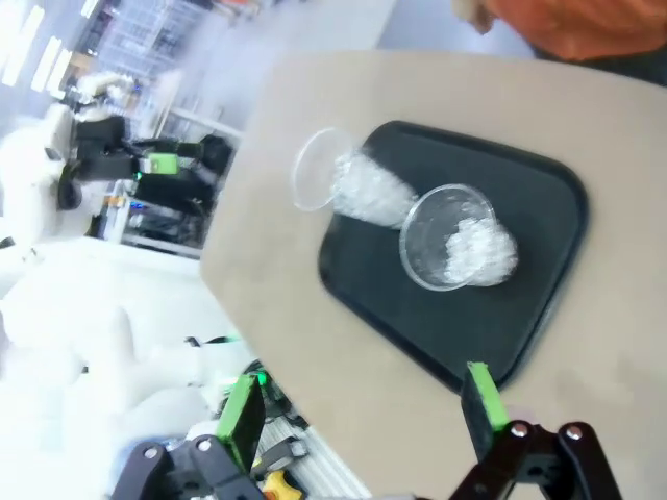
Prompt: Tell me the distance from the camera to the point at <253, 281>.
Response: Approx. 0.830 meters

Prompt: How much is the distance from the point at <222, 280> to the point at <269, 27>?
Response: Approx. 3.152 meters

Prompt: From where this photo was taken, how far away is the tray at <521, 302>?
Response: Approx. 0.347 meters

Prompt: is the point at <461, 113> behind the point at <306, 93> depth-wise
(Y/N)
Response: N

